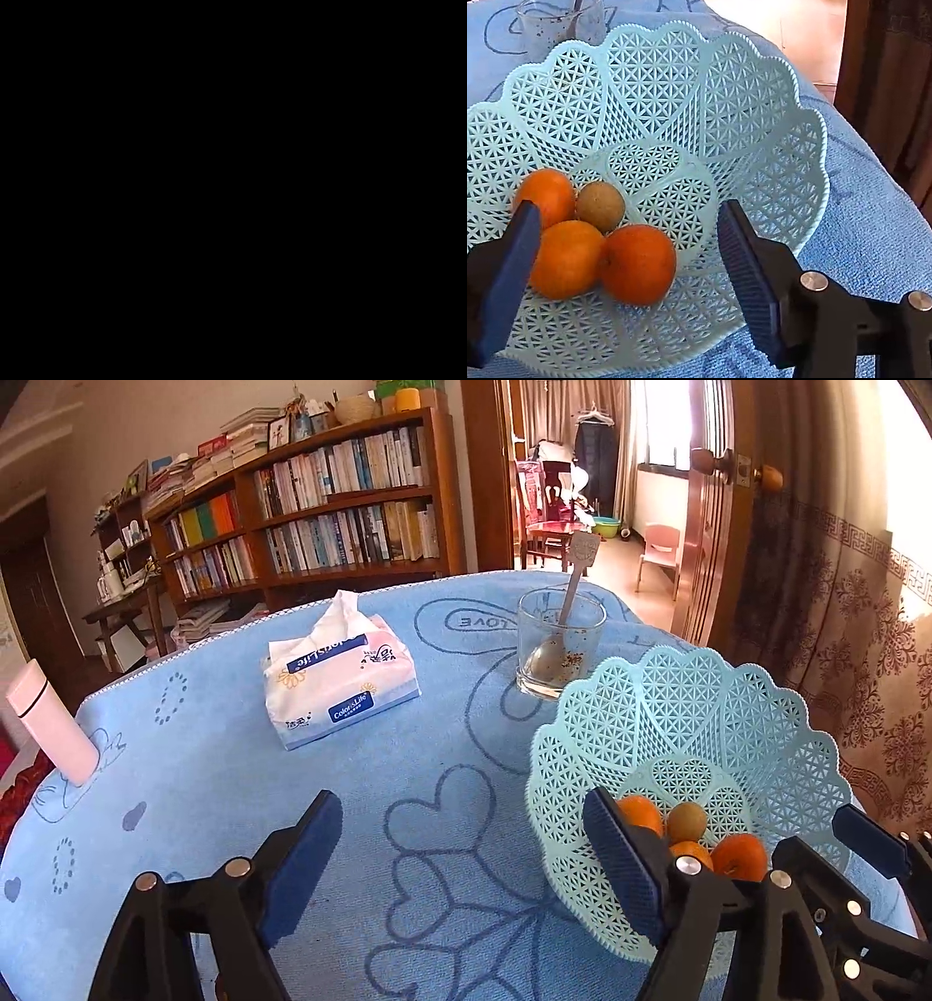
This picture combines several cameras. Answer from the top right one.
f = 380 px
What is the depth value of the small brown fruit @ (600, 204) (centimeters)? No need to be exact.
Maybe 19 cm.
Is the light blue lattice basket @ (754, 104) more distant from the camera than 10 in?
No.
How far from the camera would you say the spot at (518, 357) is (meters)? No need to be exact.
Depth: 0.13 m.
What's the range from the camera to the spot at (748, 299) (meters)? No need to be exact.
I'd estimate 0.09 m.
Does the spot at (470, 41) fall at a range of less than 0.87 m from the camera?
Yes.
